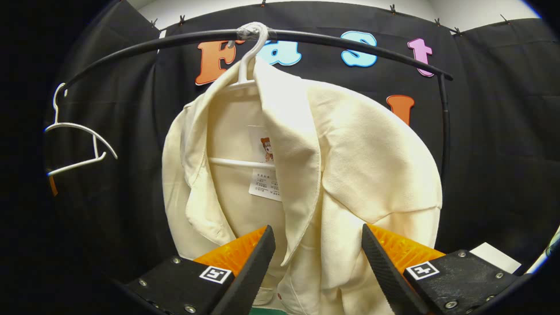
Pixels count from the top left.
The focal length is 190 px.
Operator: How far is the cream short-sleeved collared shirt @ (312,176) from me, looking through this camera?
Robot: Looks like 13.7 cm.
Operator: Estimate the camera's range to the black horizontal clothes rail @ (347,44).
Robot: I'd estimate 20.4 cm.
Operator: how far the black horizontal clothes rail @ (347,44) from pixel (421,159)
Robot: I'd say 21.3 cm.
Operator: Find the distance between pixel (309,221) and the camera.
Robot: Somewhere near 13.9 cm.
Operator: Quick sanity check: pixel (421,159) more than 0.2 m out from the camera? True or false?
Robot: False
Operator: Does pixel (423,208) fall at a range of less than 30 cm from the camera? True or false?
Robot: True
